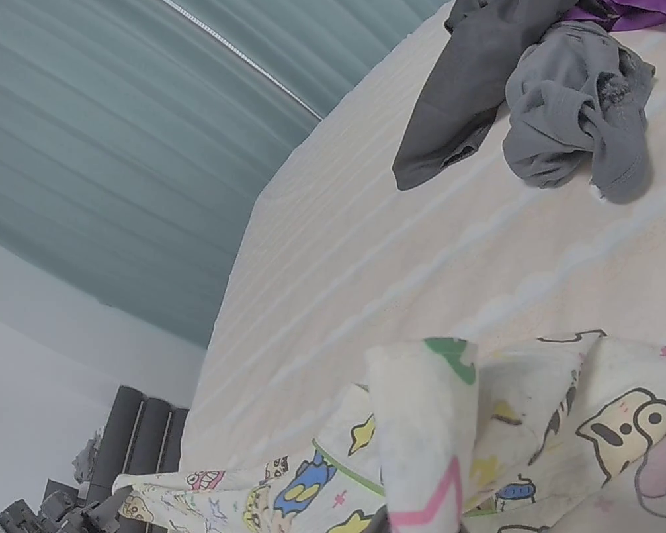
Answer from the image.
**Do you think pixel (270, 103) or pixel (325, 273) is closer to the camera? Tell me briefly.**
Checking pixel (270, 103) against pixel (325, 273), the one with less depth is pixel (325, 273).

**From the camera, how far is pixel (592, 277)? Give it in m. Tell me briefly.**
Pixel (592, 277) sits 0.15 m from the camera.

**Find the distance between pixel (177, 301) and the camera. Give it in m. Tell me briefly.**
The z-distance from the camera to pixel (177, 301) is 2.15 m.

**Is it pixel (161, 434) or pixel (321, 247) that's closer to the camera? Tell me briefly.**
Pixel (161, 434) and pixel (321, 247) differ in depth, and the closer of them is pixel (321, 247).

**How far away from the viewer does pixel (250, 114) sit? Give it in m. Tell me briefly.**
In camera coordinates, pixel (250, 114) has a depth of 1.46 m.

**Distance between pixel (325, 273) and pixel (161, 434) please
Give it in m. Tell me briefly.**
A straight line from pixel (325, 273) to pixel (161, 434) would be 1.88 m long.

